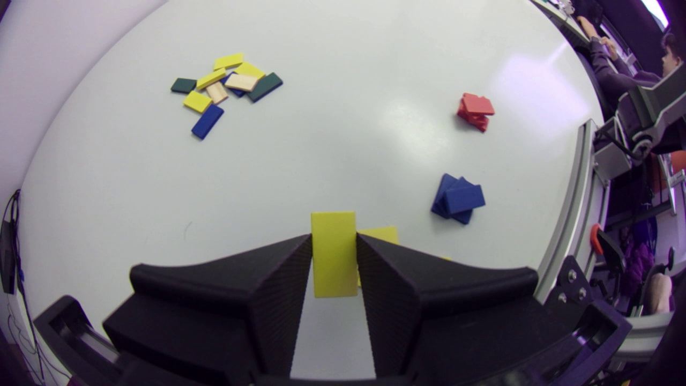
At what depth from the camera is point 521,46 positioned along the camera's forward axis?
1.059 ft

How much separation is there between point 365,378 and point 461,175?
0.741 feet

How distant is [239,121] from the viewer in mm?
254

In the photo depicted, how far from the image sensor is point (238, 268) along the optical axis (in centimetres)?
6.6

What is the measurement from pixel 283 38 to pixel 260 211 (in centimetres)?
24.1

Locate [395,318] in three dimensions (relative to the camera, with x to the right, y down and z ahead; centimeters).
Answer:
(1.9, 4.4, 6.5)

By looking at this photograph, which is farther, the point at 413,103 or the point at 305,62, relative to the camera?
the point at 305,62

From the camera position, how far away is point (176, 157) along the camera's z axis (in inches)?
9.46

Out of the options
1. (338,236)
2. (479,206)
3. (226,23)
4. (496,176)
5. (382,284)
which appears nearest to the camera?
(382,284)

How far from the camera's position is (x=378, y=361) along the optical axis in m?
0.078

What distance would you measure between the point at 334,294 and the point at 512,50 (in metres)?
0.482

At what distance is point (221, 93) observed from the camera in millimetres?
263

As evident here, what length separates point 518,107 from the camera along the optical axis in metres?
0.266

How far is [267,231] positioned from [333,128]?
0.399 ft

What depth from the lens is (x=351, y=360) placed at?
17.4 centimetres

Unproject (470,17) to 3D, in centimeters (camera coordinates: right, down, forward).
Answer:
(26.7, -30.5, 34.0)

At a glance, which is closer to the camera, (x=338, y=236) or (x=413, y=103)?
(x=338, y=236)

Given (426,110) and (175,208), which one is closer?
(175,208)

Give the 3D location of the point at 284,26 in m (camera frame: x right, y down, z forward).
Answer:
(-0.071, -0.224, 0.312)

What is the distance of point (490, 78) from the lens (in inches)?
11.12

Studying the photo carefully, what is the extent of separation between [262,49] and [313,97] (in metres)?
0.118

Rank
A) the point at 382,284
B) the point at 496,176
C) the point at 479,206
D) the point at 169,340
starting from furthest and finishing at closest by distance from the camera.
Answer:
the point at 496,176, the point at 479,206, the point at 382,284, the point at 169,340

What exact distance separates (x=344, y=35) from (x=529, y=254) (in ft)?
1.211
